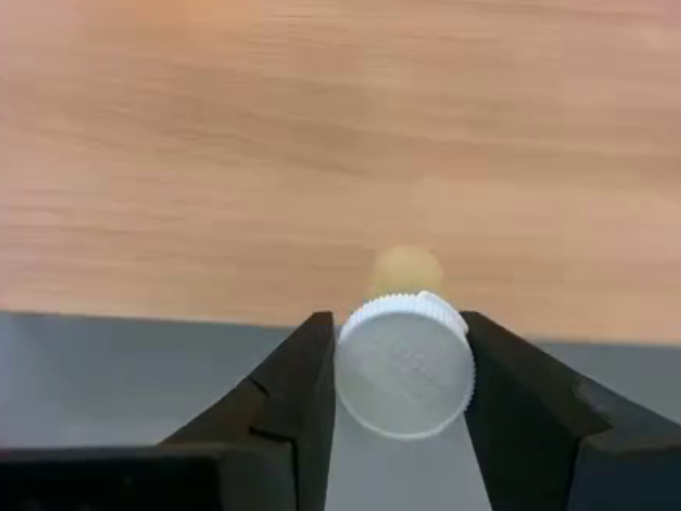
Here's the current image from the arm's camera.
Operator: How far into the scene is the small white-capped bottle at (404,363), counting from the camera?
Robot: It's about 9.3 centimeters away.
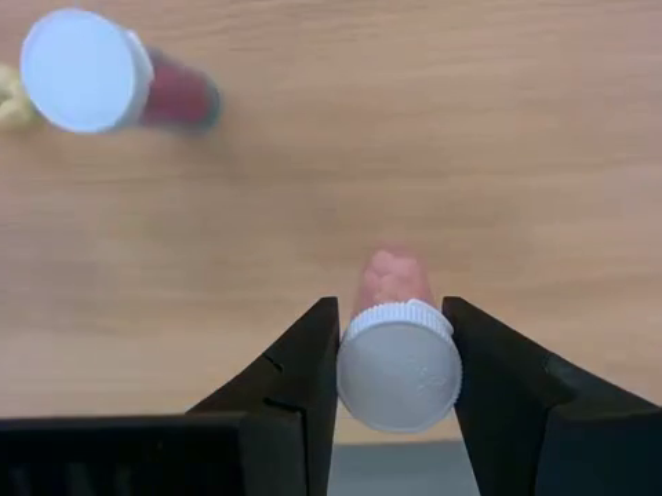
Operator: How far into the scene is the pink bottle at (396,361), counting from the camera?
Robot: It's about 9.1 centimeters away.
